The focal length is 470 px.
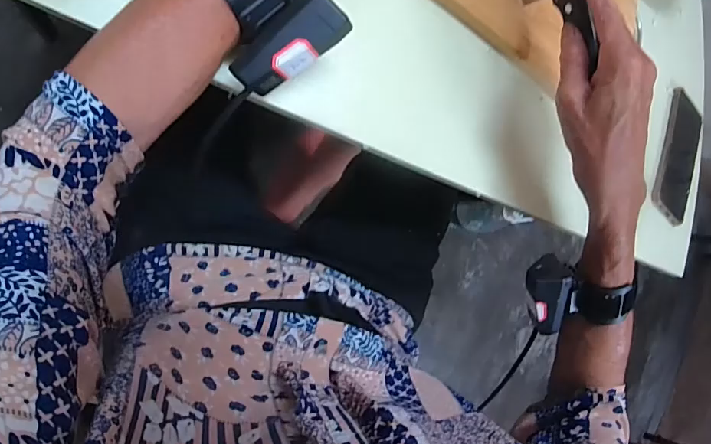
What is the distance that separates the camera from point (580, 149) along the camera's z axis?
0.941 ft

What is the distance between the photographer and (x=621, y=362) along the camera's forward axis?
36.4cm

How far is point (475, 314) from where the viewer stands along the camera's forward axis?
1.273 meters

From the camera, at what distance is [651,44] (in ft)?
1.547

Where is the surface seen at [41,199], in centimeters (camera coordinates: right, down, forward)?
(-14.8, -0.3, 18.8)

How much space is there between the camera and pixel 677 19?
1.643 feet

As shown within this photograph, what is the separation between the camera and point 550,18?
359mm

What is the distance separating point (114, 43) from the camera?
0.689 feet

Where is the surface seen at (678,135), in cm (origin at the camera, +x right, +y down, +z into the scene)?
(40.6, -8.5, 48.5)

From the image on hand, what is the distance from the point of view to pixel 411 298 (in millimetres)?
504

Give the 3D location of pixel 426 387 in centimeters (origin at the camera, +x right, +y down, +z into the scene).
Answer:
(5.9, 14.2, 38.1)

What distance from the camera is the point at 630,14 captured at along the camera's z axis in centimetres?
43.0
